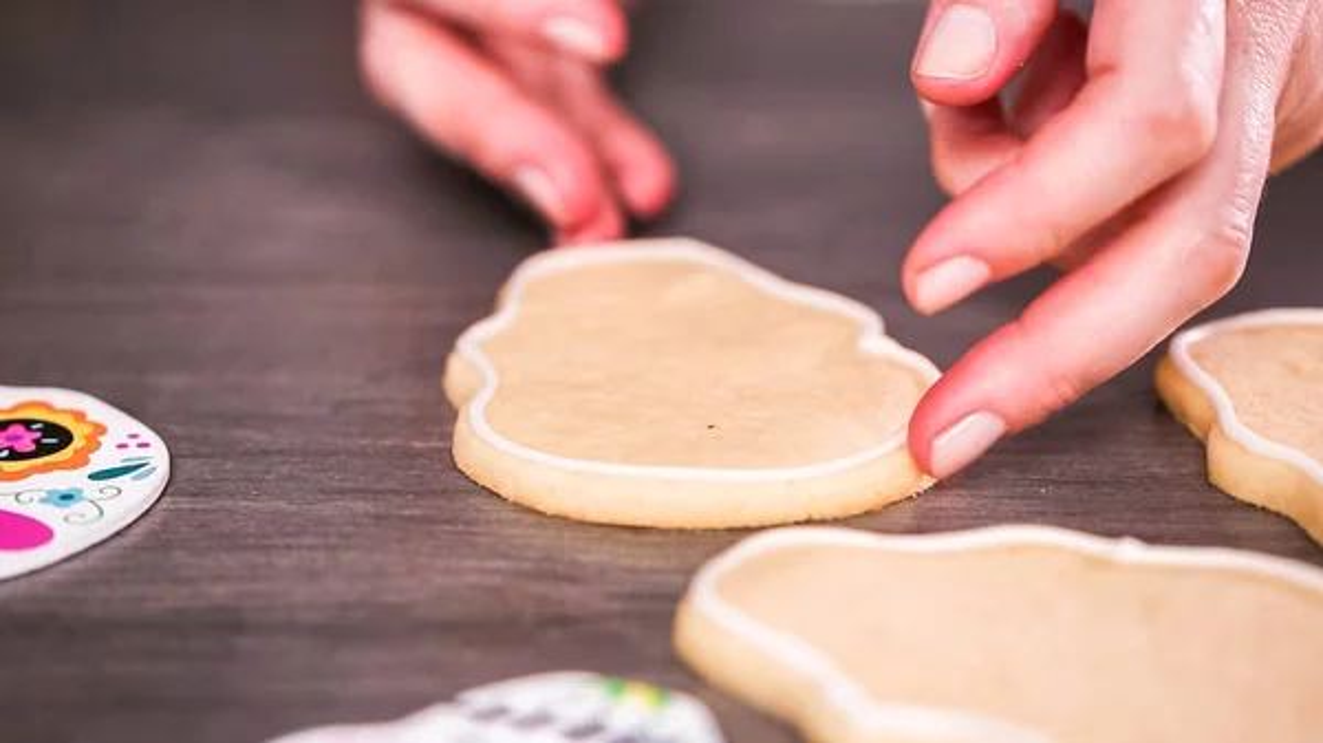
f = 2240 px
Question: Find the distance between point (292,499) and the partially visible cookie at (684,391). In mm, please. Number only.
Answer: 58

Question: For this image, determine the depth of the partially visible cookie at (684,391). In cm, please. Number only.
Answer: 32.3

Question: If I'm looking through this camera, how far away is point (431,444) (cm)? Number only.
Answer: 32.2

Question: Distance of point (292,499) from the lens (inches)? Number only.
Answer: 12.1

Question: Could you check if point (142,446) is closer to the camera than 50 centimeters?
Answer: yep

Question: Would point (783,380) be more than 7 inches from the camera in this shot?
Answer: yep

